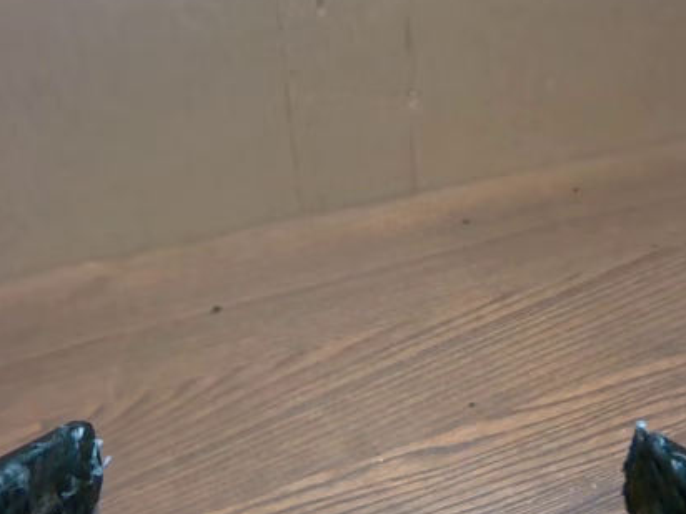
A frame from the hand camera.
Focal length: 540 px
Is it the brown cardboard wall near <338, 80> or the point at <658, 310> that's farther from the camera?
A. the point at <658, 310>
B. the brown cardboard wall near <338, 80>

B.

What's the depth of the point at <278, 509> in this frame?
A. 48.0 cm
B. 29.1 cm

B.

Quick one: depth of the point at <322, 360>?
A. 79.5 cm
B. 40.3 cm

B.

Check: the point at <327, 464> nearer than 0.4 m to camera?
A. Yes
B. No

A.

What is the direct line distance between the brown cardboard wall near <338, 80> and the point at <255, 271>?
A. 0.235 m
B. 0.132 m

A.

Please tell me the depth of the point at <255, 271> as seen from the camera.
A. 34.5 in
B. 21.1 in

B.

